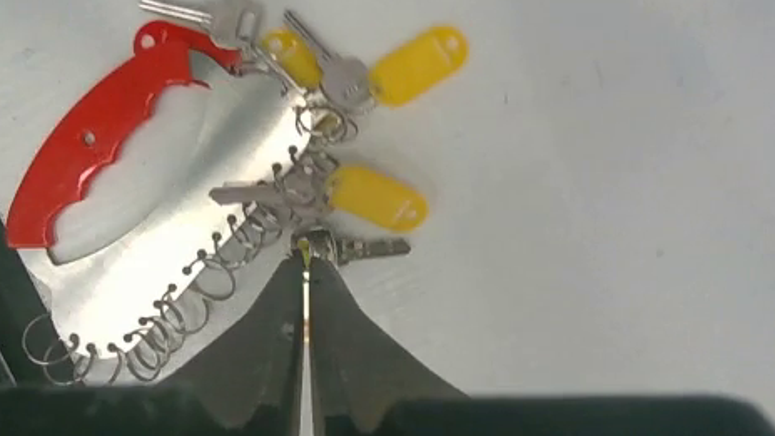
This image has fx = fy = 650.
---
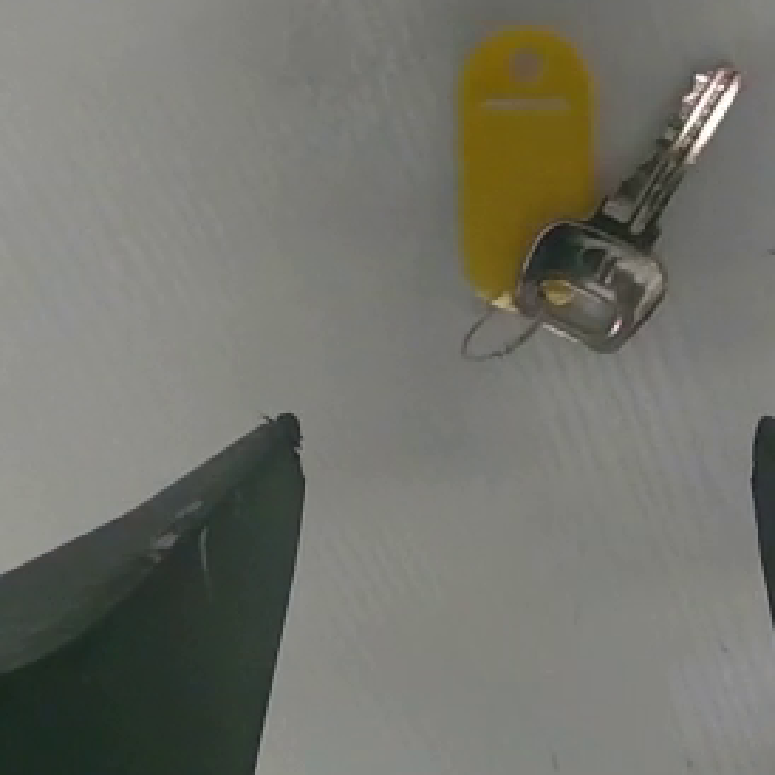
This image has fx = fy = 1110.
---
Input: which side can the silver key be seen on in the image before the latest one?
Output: left
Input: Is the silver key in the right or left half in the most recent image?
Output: right
